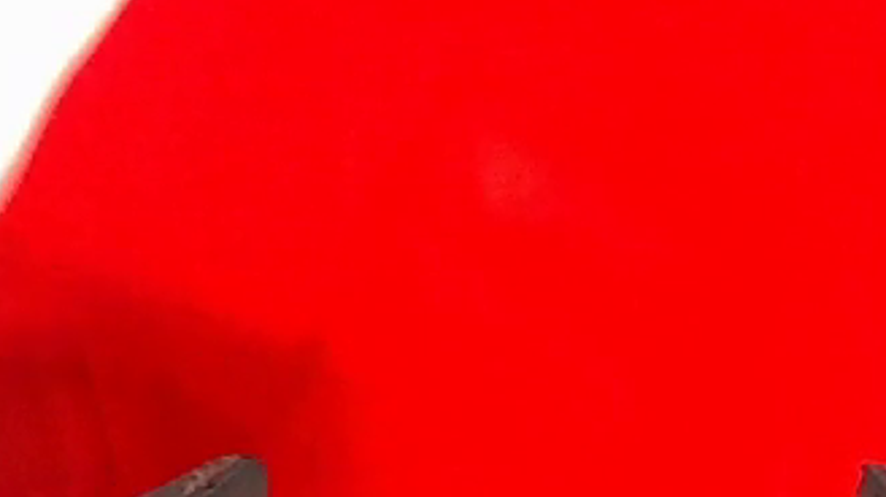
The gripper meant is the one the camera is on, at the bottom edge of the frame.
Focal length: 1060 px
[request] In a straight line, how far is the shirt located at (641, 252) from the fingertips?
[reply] around 13.0 cm
